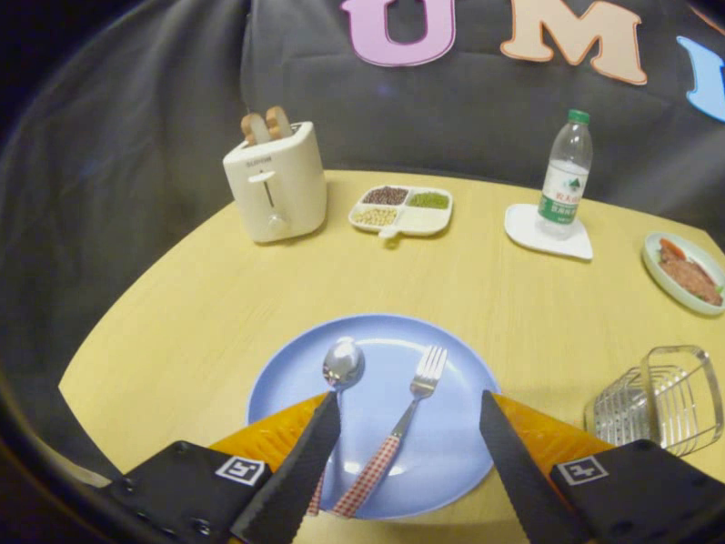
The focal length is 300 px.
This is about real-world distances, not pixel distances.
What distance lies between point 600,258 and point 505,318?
0.704ft

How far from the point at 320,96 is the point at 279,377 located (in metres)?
0.747

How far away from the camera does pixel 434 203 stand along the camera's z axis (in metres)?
0.482

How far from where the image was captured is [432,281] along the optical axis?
350mm

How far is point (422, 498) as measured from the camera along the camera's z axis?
14.8 cm

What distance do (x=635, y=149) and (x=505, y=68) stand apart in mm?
357

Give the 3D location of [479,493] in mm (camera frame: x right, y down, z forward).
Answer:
(77, 193, 151)

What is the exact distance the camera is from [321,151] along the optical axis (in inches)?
30.20

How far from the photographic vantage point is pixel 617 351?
0.218m

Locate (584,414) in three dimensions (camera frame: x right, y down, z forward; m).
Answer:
(0.190, 0.148, 0.180)

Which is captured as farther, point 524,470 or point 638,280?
point 638,280

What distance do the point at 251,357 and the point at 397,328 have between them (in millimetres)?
162

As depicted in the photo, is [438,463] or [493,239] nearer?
[438,463]

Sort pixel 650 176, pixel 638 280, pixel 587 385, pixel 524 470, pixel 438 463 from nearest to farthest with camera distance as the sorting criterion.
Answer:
pixel 524 470
pixel 438 463
pixel 587 385
pixel 638 280
pixel 650 176

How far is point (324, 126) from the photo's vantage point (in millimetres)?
711

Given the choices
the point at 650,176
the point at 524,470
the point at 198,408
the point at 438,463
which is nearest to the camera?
the point at 524,470

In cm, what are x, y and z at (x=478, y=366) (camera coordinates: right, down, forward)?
(9.6, 9.2, 22.6)

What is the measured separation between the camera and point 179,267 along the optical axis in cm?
46.6

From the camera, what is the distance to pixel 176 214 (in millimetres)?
738

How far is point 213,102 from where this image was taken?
0.656m

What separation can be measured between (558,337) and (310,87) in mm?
828

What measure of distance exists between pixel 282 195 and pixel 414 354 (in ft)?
1.036

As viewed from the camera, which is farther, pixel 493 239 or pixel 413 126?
pixel 413 126
